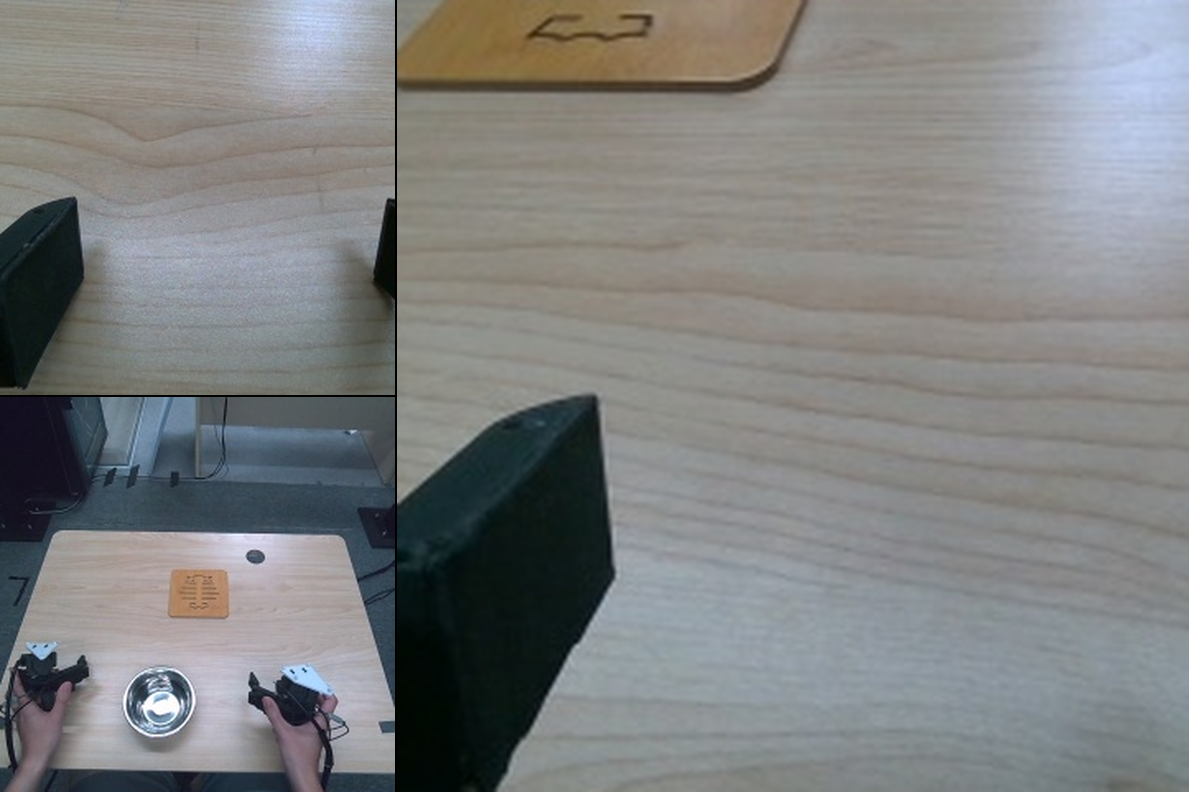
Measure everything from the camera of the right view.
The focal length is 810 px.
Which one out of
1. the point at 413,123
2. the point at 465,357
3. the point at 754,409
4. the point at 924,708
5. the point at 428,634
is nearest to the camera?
the point at 428,634

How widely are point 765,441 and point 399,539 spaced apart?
0.10 m

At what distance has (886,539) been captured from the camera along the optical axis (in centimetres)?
15.2

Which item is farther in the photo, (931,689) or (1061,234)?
(1061,234)

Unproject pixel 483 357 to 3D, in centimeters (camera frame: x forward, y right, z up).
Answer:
(19.9, -7.4, 0.9)

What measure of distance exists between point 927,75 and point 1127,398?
12.7 centimetres

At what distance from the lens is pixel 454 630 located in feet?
0.22

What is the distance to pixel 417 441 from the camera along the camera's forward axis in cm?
18.7

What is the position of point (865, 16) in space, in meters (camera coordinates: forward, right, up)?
(0.265, 0.024, 0.126)

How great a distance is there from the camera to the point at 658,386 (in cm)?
18.4

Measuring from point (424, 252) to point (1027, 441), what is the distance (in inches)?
6.65

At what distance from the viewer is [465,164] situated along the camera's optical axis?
249 mm

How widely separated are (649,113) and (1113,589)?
19.2 cm

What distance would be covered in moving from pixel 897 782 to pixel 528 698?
0.07m

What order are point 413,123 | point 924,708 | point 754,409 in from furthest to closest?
point 413,123, point 754,409, point 924,708

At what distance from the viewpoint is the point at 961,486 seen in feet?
0.51

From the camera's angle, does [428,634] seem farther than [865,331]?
No

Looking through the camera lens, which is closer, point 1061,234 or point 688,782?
point 688,782

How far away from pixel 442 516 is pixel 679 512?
0.09 m

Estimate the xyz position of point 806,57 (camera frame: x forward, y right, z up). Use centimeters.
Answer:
(25.5, 0.5, 10.8)

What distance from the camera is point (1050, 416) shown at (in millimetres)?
161

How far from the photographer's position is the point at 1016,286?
0.601ft

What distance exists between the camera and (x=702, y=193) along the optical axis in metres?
0.22
